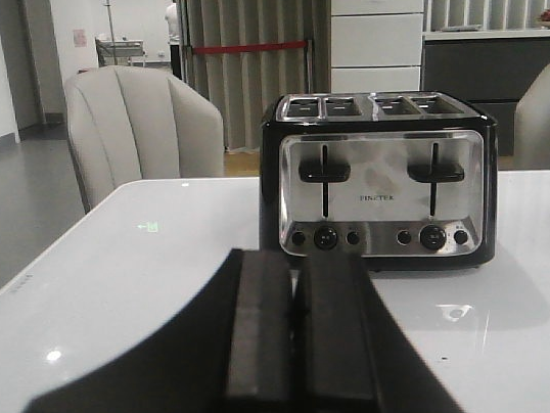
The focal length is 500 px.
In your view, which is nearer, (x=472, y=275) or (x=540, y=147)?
(x=472, y=275)

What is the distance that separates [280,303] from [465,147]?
18.33 inches

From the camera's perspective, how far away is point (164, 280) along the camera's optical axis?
0.584 m

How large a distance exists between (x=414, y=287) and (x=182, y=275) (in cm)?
26.2

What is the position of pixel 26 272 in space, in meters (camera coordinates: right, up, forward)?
(-0.295, -0.077, 0.621)

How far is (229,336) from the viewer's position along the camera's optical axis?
84 mm

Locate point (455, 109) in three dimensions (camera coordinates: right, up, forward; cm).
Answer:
(21.2, 11.3, 57.5)

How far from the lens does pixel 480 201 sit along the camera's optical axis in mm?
525

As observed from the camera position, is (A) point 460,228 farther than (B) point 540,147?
No

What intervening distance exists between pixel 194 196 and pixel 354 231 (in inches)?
15.08

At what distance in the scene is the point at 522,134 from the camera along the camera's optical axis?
159.3 centimetres

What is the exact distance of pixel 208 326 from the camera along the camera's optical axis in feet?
0.284

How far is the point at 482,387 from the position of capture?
394 mm

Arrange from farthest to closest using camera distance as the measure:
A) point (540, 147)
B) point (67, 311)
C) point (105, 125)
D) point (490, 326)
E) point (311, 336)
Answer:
point (540, 147) > point (105, 125) > point (67, 311) > point (490, 326) > point (311, 336)

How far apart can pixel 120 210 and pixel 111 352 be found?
0.384m

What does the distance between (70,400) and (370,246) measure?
500 mm

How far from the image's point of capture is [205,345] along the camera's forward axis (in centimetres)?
8.1

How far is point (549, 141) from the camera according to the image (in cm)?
161.4

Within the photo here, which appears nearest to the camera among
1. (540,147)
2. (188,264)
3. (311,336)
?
(311,336)

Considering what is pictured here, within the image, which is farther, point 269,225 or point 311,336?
point 269,225

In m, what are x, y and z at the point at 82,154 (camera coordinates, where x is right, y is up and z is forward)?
(-0.510, 0.138, 1.354)

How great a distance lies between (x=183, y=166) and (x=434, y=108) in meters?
1.170

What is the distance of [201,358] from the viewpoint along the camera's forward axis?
7.7 cm
